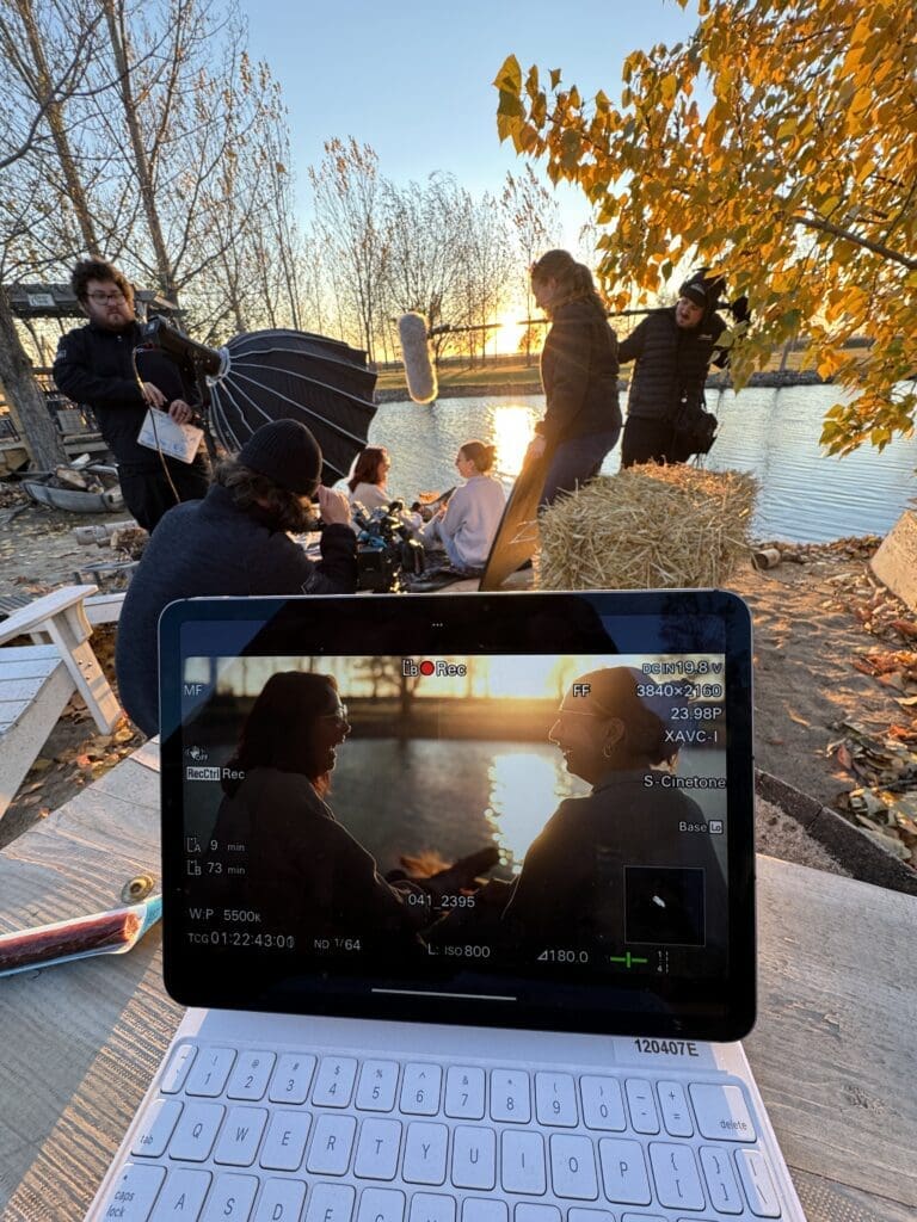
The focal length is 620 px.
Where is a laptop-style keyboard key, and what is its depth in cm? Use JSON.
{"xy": [623, 1172], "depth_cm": 19.7}
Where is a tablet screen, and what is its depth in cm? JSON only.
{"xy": [465, 807], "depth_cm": 25.0}
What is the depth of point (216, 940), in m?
0.247
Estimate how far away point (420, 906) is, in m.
0.247
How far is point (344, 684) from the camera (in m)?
0.259
